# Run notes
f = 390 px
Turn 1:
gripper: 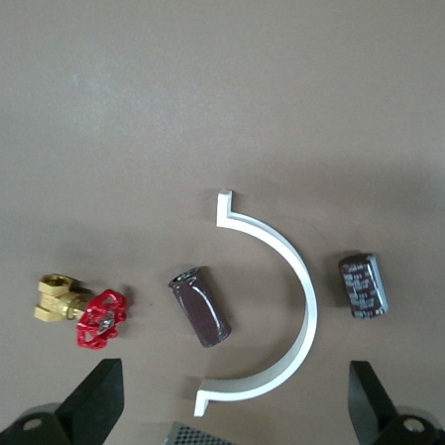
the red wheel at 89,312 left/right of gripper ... left
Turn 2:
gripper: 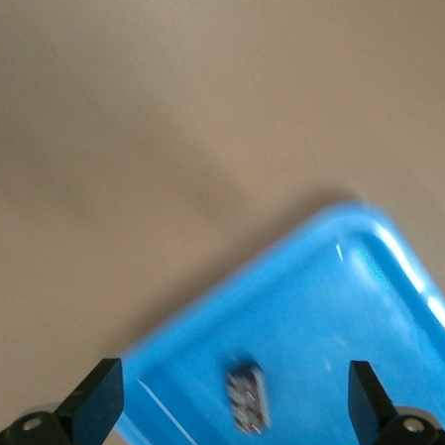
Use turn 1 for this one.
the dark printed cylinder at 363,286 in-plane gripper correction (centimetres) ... 9.0 right, 1.2 up
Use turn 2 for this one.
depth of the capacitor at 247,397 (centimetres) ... 31.2
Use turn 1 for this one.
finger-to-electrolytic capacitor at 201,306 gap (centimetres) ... 15.3
